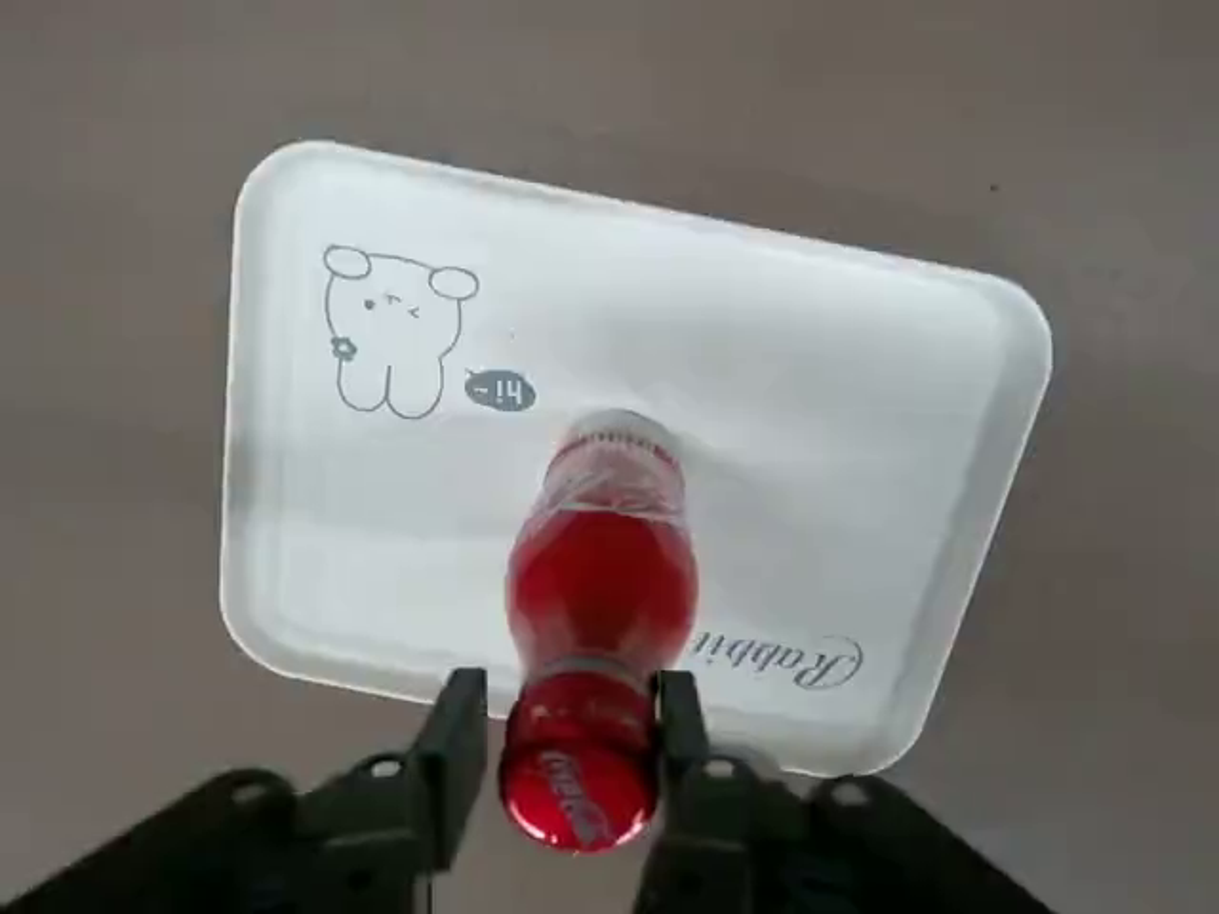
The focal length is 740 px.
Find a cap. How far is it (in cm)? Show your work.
Pixel: (576, 781)
Opposite edges: (578, 673), (578, 850)
Span in the image = 850 − 673 = 177 px
Physical span ≈ 2.9 cm
Depth = focal length × physical span / span in the image = 740 × 2.9 / 177 = 12.1 cm
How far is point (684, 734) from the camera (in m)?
0.12
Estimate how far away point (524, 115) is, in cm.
26.6
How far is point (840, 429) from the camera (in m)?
0.29
